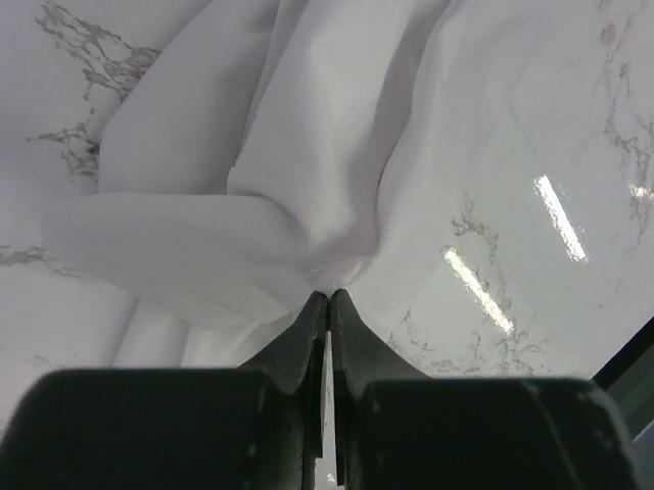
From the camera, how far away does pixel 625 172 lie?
0.304 meters

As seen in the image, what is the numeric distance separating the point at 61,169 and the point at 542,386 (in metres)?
0.203

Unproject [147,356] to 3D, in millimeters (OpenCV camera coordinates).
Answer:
(-96, 57, 206)

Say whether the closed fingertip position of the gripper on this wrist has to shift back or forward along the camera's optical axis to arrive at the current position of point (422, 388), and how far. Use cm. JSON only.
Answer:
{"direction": "back", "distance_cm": 11.6}

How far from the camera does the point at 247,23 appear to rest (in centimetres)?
17.7

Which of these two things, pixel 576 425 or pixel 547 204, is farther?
pixel 547 204

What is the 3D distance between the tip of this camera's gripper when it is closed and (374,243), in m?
0.066

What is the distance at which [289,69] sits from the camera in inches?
6.69

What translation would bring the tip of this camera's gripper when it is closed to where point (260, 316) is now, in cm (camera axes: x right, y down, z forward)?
(-3.5, 1.7, 5.5)

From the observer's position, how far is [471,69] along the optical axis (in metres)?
0.218

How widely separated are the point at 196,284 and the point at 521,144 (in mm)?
217

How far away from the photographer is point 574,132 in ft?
0.891

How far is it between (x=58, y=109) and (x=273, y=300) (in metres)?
0.125

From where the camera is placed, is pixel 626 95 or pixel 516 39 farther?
pixel 626 95

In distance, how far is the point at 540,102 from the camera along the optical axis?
0.829ft

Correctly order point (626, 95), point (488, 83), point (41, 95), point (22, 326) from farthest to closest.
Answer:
point (626, 95) > point (488, 83) > point (22, 326) > point (41, 95)

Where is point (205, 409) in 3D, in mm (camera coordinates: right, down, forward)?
(-10, 13, 32)

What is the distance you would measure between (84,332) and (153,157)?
0.326ft

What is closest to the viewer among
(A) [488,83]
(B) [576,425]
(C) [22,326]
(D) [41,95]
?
(B) [576,425]

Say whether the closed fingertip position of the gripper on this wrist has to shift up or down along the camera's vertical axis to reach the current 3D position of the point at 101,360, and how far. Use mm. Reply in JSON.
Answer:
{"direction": "down", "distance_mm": 43}

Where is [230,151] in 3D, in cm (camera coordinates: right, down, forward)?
(-4.9, -4.6, 19.2)

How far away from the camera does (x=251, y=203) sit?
0.186 m

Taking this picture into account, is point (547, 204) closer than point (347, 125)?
No

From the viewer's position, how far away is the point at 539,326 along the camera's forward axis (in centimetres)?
33.3

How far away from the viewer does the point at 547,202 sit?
0.286m

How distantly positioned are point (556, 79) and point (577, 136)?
0.047 metres

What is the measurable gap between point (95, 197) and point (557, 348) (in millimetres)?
370
